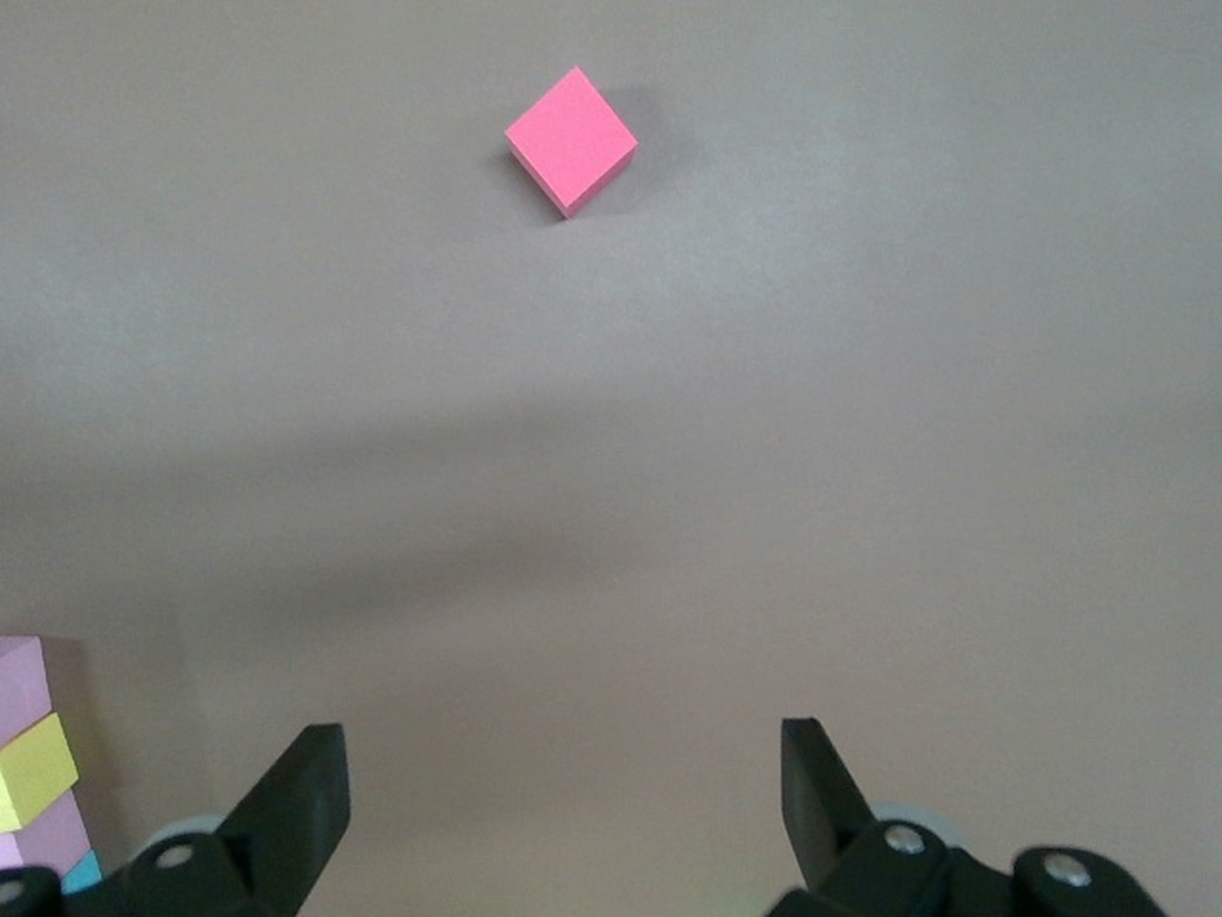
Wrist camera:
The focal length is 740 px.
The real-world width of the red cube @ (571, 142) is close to 6 centimeters.
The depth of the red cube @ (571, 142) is 45 centimeters.
